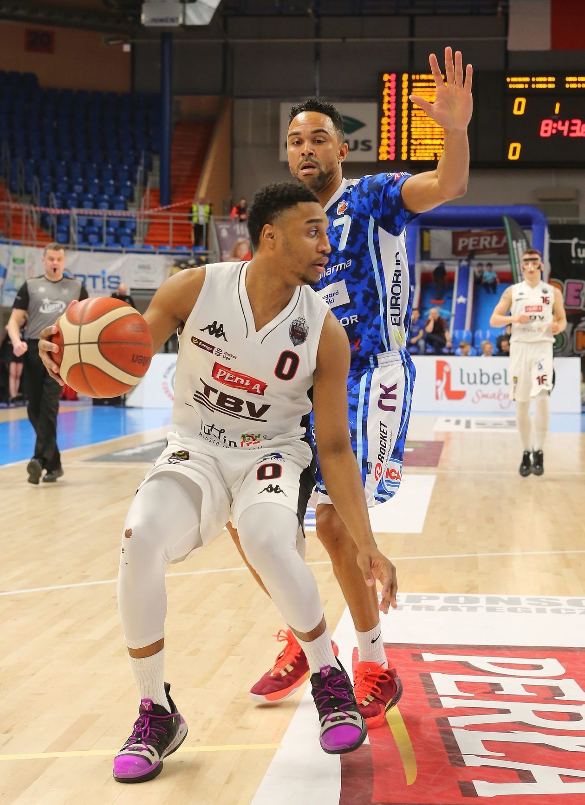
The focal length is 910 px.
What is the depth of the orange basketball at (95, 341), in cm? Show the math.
Edges: (102, 297), (102, 398)
Actual size ≈ 29.3 cm
Size in pixels = 398 - 297 = 101 px
Depth = focal length * actual size / size in pixels = 910 * 29.3 / 101 = 264.0 cm
